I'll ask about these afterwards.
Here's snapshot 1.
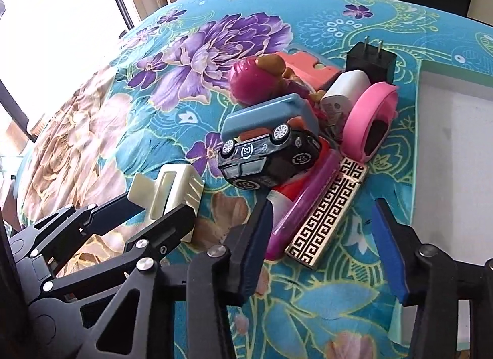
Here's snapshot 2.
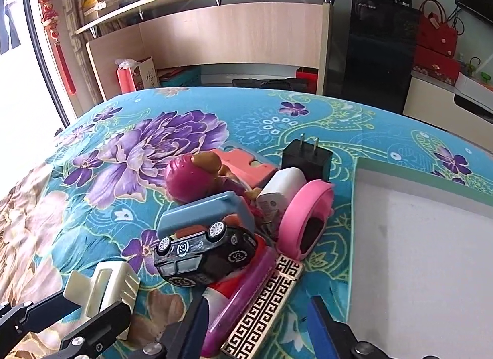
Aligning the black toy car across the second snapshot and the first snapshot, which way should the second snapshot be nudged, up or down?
up
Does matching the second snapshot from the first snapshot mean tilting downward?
no
